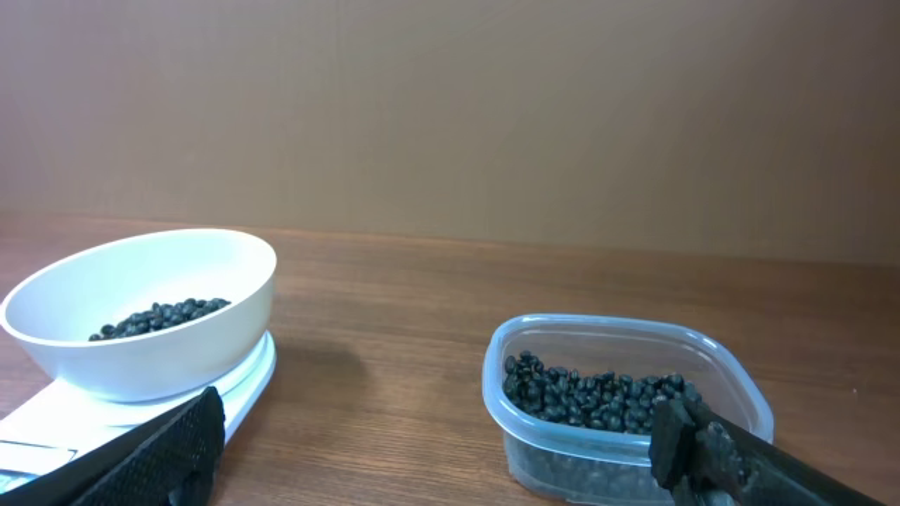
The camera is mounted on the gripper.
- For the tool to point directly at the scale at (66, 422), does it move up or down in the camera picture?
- Down.
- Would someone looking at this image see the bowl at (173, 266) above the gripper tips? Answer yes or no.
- Yes.
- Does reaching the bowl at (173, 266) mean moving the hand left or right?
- Left.
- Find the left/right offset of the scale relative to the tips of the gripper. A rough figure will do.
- 10 inches left.
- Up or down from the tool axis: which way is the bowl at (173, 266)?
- Down.
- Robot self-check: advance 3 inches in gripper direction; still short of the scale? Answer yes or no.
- Yes.
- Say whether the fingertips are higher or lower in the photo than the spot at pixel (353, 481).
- Higher.
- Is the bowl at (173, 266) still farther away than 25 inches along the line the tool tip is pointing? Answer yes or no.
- No.
